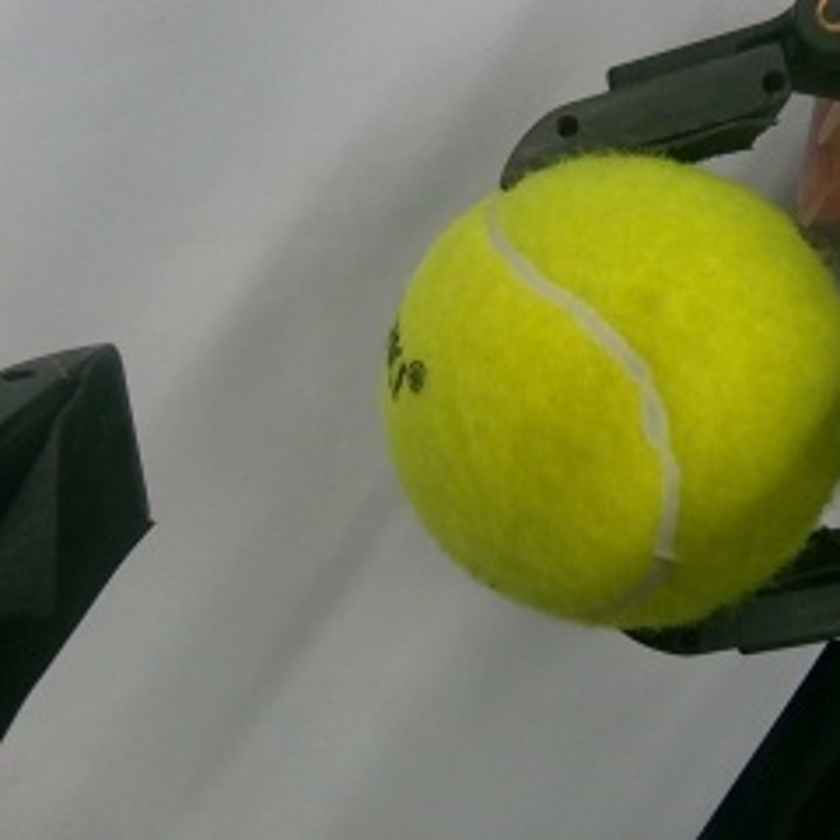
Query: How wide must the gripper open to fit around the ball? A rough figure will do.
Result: 6 centimeters
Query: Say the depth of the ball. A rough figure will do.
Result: 8 centimeters
